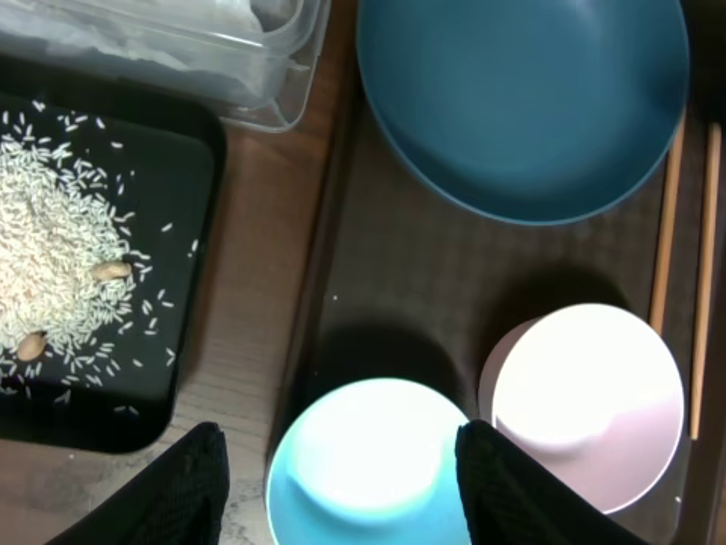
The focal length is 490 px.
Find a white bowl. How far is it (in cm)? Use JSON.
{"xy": [581, 391], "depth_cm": 31.9}
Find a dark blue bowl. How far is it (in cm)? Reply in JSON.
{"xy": [527, 90], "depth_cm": 32.6}
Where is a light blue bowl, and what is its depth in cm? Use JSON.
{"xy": [362, 483], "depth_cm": 29.7}
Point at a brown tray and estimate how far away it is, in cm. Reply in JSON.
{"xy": [430, 274], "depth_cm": 31.3}
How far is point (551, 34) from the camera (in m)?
0.329
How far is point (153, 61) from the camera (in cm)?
25.3
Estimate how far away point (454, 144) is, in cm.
31.7
